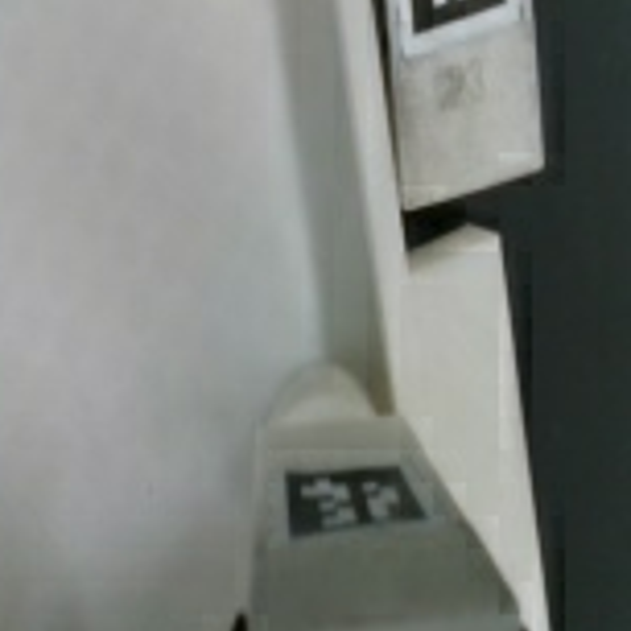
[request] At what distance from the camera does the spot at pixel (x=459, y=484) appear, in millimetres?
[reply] It's about 144 millimetres away.
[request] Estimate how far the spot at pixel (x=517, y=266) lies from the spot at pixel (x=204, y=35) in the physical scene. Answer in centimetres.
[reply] Estimated: 8.8 centimetres.
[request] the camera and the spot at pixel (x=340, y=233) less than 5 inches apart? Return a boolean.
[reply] False
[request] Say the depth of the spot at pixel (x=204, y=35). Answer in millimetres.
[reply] That's 166 millimetres.
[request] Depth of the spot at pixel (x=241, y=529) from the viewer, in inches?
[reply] It's about 6.9 inches away.
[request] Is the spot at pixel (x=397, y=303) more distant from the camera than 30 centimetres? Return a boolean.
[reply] False
